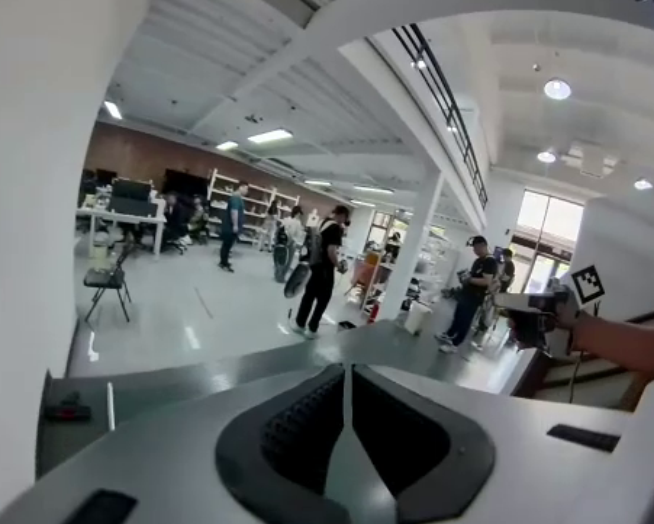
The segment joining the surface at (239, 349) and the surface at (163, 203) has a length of 2.92m.
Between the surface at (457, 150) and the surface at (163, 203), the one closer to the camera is the surface at (457, 150).
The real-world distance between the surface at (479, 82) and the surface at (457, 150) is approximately 2.47m.
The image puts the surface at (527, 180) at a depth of 5.29m.
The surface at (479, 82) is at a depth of 3.20m.
